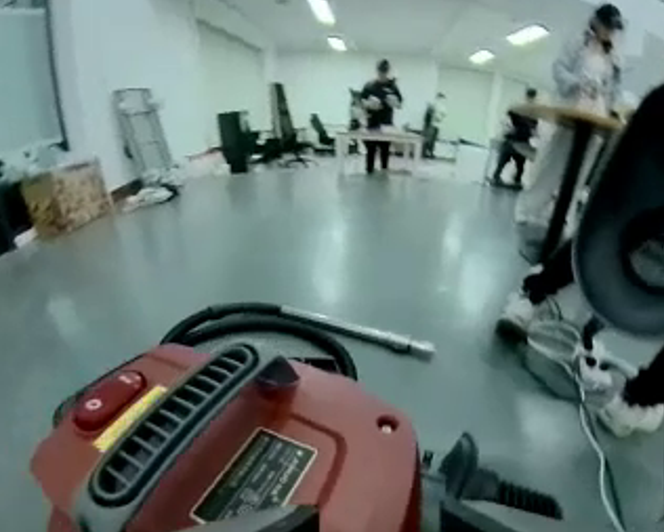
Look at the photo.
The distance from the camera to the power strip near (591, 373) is 0.70 m.
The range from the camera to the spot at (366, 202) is 2.44 m.
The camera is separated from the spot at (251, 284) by 1.26 m.
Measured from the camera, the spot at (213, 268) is 1.41 m away.
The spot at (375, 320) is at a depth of 1.02 m.
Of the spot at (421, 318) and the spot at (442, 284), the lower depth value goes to the spot at (421, 318).
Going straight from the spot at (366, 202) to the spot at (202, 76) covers 3.86 m.
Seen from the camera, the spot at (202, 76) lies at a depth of 4.56 m.
